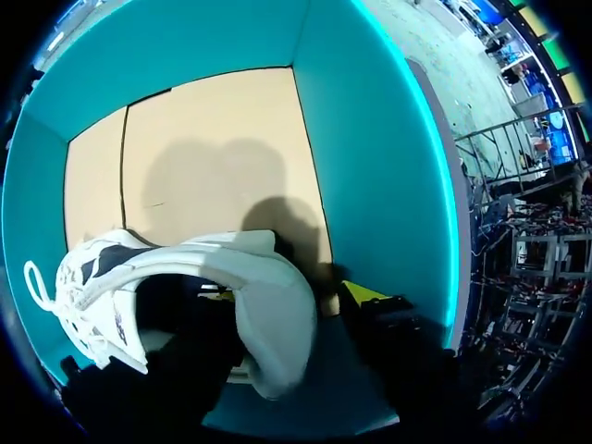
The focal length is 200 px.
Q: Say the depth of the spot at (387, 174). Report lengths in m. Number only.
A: 0.085
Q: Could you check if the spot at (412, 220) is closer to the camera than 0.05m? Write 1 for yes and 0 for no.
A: 0
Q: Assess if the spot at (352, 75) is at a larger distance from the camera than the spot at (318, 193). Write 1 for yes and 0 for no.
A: 0
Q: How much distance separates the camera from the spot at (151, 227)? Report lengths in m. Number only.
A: 0.152
